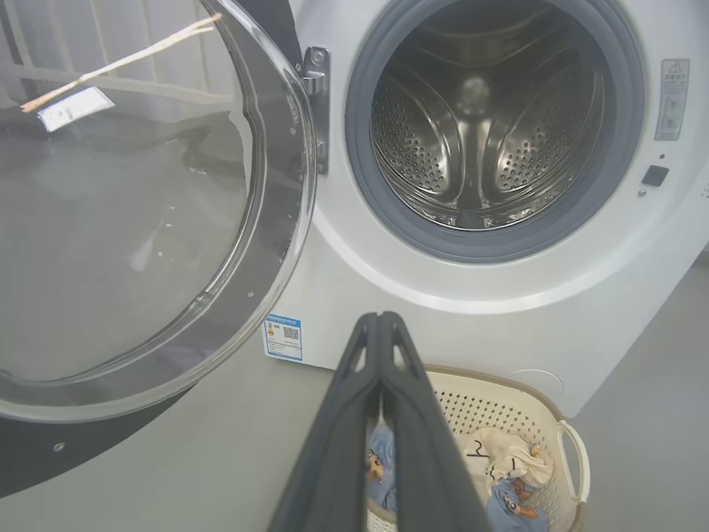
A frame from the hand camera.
How must the basket @ [484, 401] translate in the camera frame (left/right, up/down, forward/back) to arrive where the blue label sticker @ [283, 327] is? Left 0.308 m; up 0.105 m; forward 0.030 m.
is a 0.14 m opening between the fingers wide enough for the blue label sticker? Return a boolean. True
